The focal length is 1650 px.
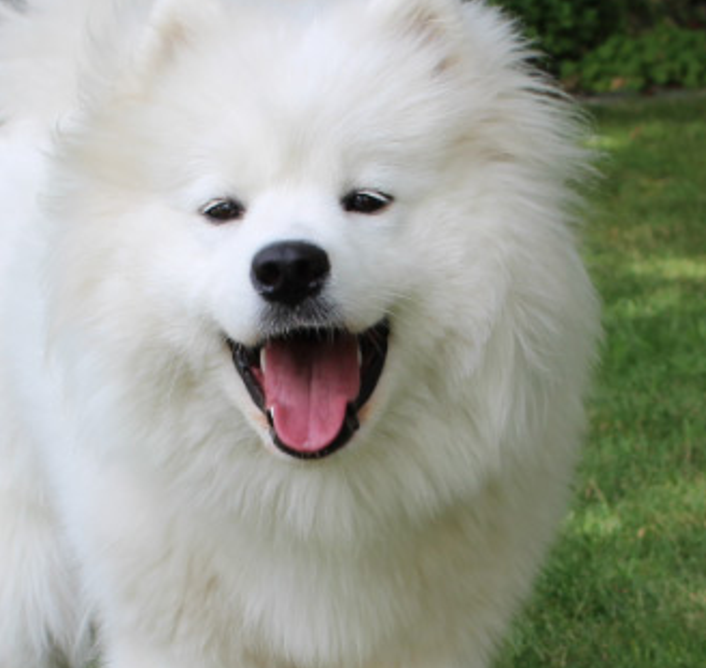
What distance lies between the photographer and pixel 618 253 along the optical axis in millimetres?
7202

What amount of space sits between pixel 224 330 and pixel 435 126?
448 mm

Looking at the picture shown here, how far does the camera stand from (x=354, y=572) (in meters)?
2.60

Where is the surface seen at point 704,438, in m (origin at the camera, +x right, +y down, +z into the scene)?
(1.07, 0.32, 5.10)

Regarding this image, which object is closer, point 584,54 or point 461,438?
point 461,438

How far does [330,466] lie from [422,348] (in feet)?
0.76

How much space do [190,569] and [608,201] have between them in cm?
589

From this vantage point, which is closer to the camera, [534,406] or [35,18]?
[534,406]

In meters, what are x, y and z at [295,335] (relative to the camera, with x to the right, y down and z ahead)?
(-0.08, 0.00, 2.45)

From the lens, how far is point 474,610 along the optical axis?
2.72 meters

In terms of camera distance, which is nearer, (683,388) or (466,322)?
(466,322)

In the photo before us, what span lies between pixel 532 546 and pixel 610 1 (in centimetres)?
853

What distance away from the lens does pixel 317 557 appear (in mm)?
2594

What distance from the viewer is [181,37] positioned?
261cm

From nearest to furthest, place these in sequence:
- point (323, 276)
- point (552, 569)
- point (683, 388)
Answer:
1. point (323, 276)
2. point (552, 569)
3. point (683, 388)

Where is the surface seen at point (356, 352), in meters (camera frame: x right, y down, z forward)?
(0.00, 0.03, 2.47)

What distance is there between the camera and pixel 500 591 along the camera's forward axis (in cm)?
274

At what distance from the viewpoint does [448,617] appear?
2.69 m

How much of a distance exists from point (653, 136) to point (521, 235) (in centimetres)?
700

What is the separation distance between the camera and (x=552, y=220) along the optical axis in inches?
101

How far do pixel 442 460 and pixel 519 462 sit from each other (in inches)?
7.3

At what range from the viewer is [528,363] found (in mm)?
2510

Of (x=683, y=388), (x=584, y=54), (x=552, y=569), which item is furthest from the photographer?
(x=584, y=54)
